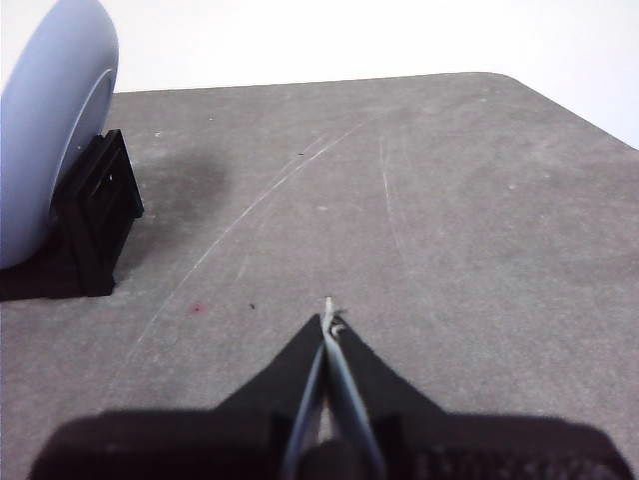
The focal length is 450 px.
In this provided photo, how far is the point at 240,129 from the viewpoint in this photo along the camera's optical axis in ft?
1.883

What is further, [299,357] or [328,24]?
[328,24]

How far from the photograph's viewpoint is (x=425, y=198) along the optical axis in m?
0.422

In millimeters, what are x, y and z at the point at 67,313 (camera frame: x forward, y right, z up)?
(302, -174, -50)

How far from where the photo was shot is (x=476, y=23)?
0.696 metres

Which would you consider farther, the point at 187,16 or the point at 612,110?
the point at 612,110

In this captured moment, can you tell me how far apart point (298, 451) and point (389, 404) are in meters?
0.019

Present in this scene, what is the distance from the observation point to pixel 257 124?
23.10 inches

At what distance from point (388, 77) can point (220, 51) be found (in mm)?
276

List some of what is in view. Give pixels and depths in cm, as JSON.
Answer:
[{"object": "blue plate", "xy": [50, 119], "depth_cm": 24.2}]

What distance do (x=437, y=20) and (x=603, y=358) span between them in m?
0.588

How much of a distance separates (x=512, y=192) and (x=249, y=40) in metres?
0.472

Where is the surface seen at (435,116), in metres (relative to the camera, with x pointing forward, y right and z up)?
(0.603, 0.145, 0.163)

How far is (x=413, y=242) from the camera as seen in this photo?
1.192 feet

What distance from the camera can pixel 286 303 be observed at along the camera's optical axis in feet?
1.009

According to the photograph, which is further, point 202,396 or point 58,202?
point 58,202

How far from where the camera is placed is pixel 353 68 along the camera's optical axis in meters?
0.727

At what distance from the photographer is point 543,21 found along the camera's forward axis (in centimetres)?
69.2
